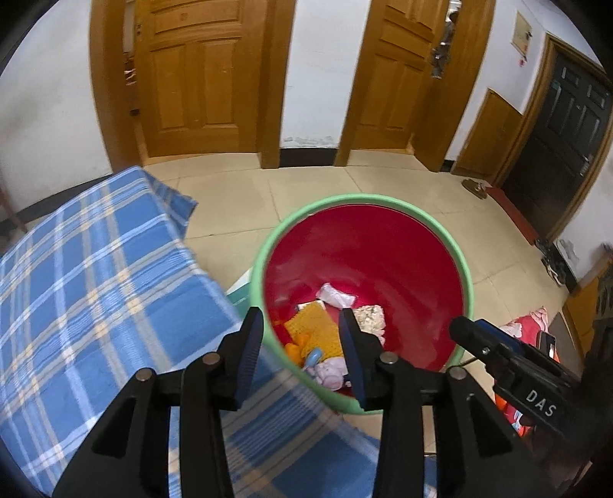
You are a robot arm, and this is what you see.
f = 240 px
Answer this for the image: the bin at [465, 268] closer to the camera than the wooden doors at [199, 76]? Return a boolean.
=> true
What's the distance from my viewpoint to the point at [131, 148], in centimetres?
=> 100.6 cm
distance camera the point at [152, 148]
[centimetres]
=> 121.2 cm
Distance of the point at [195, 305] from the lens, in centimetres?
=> 15.9 cm
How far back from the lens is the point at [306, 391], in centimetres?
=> 13.5 cm
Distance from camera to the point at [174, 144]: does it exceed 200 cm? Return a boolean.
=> false
